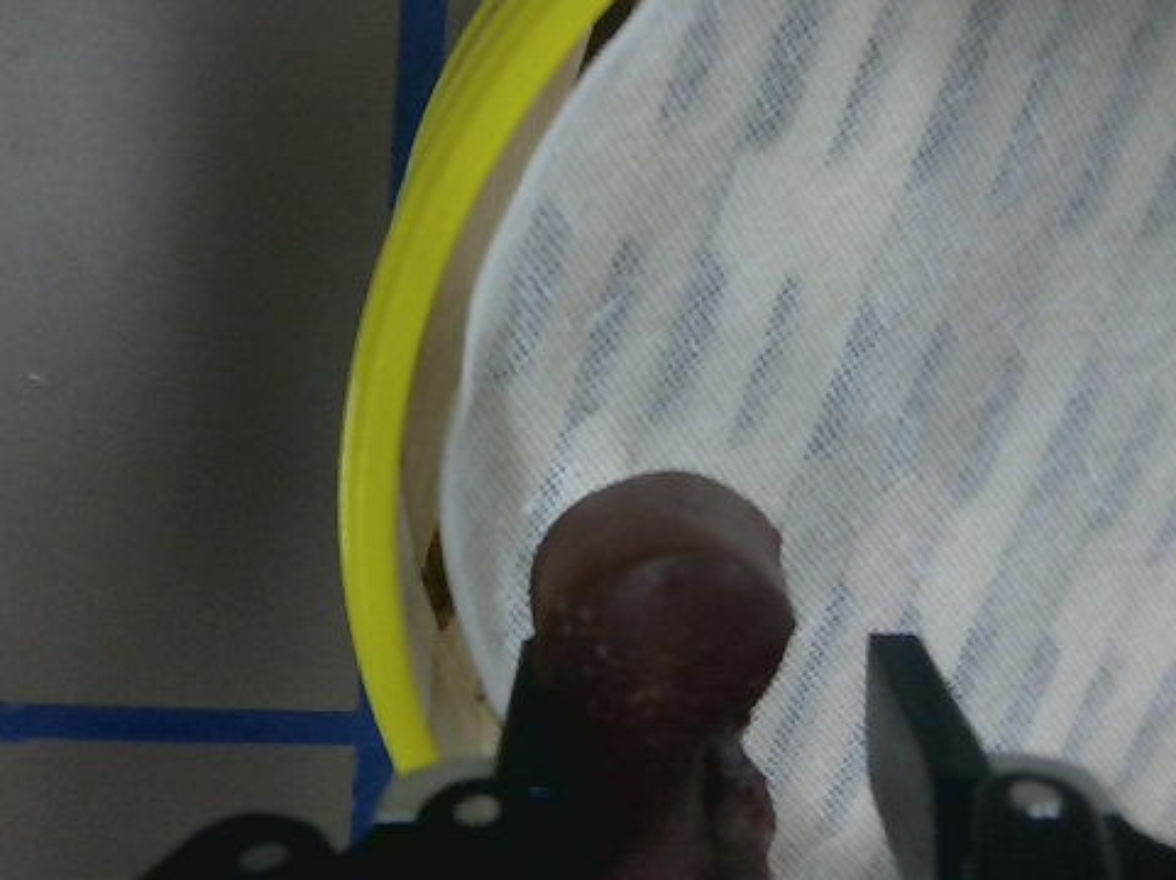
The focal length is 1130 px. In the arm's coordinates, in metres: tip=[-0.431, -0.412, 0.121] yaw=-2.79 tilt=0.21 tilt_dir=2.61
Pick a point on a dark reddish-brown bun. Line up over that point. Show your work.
Dark reddish-brown bun: pixel (663, 619)
Spot straight below the gripper: (720, 703)
Gap right in the image ≈ -0.010 m
Gap up in the image ≈ 0.020 m
Image right, in the arm's axes = (cos(yaw), sin(yaw)) = (cos(-2.79), sin(-2.79)) = (-0.939, -0.344)
Image up, in the arm's axes = (-sin(yaw), cos(yaw)) = (0.344, -0.939)
Move = gap right × image right + gap up × image up = -0.010 × (-0.939, -0.344) + 0.020 × (0.344, -0.939) = (0.016, -0.015) m
Goal = tip + move = (-0.431, -0.412) + (0.016, -0.015) = (-0.415, -0.427) m
Length of the move = √(0.016² + (-0.015)²) = 0.022 m
Lined up to begin with (within 0.02 m)? 0.022 ≥ 0.02, so no
